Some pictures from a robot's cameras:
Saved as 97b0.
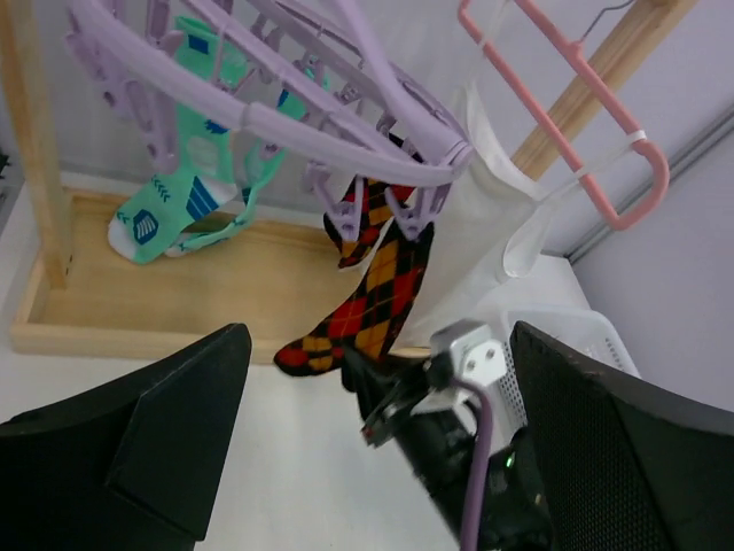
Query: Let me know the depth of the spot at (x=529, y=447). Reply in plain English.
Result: From the lens, the spot at (x=529, y=447) is about 29.2cm away.
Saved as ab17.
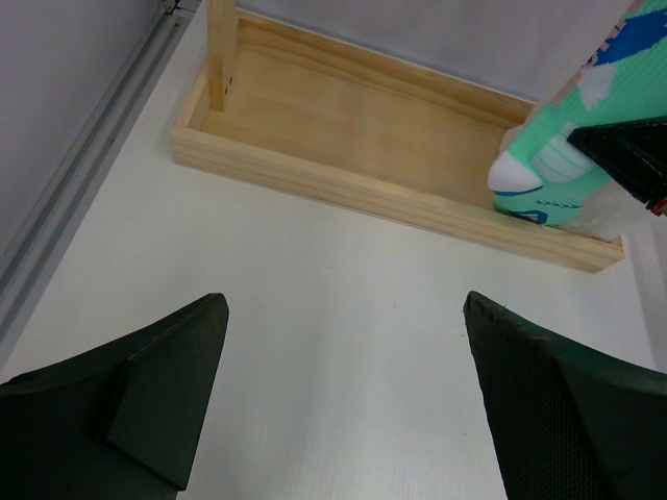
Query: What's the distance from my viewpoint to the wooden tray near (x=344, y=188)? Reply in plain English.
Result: The estimated depth of the wooden tray near (x=344, y=188) from the camera is 47.1cm.
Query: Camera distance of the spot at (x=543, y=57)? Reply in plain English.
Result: The z-distance from the camera to the spot at (x=543, y=57) is 65.5cm.
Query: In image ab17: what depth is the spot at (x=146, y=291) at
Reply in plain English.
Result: Along the camera's viewing axis, the spot at (x=146, y=291) is 40.7cm out.
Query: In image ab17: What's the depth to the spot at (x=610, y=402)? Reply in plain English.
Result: The camera sees the spot at (x=610, y=402) at a depth of 6.5cm.
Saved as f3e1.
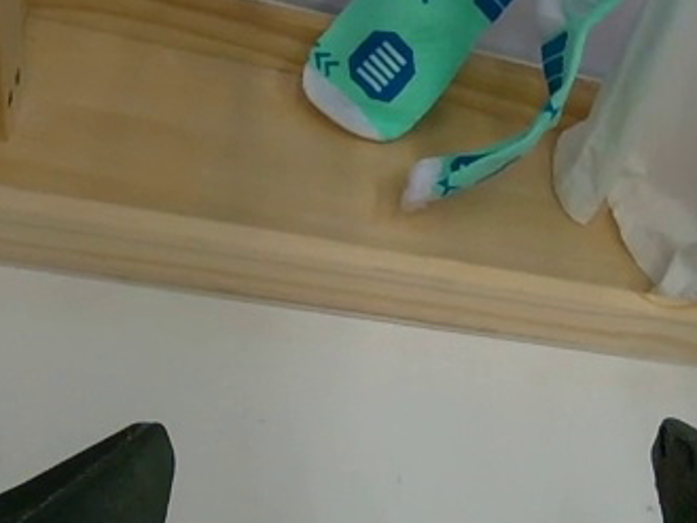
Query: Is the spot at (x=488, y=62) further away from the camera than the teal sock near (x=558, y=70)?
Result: Yep
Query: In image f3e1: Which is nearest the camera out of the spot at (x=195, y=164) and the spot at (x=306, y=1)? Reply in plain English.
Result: From the camera's viewpoint, the closer of the spot at (x=195, y=164) and the spot at (x=306, y=1) is the spot at (x=195, y=164).
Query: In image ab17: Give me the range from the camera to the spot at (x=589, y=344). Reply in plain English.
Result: Along the camera's viewing axis, the spot at (x=589, y=344) is 49.7cm out.
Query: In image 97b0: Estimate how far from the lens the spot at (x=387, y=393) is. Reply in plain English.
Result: Relative to the camera, the spot at (x=387, y=393) sits at a depth of 35.4cm.
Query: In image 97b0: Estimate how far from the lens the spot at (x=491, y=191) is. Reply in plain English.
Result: Along the camera's viewing axis, the spot at (x=491, y=191) is 51.6cm out.
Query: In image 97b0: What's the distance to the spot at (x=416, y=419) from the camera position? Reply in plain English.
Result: The spot at (x=416, y=419) sits 34.2cm from the camera.
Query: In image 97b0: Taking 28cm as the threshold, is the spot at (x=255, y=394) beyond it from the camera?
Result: Yep
